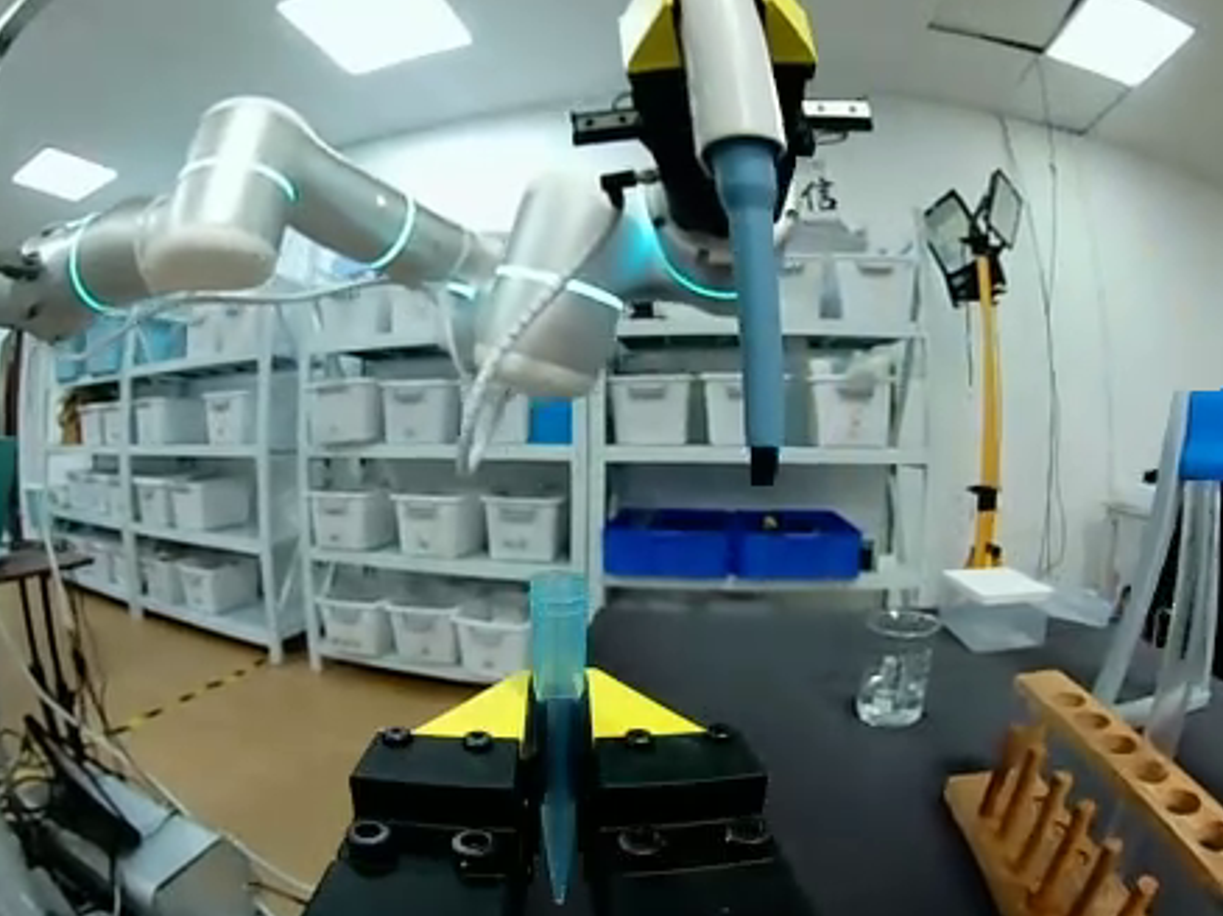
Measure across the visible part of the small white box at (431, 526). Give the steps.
True size ≈ 30.6 cm
Edges: (400, 526), (481, 526)
Apparent size = 481 − 400 = 81 px
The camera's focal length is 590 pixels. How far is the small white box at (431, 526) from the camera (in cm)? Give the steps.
Depth = focal length × true size ÷ apparent size = 590 × 30.6 ÷ 81 = 222.9 cm
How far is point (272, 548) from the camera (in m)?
2.32
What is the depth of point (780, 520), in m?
2.10
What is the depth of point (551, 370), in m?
0.41
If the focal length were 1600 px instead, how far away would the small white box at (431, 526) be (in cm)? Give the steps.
Depth = focal length × true size ÷ apparent size = 1600 × 30.6 ÷ 81 = 604.4 cm
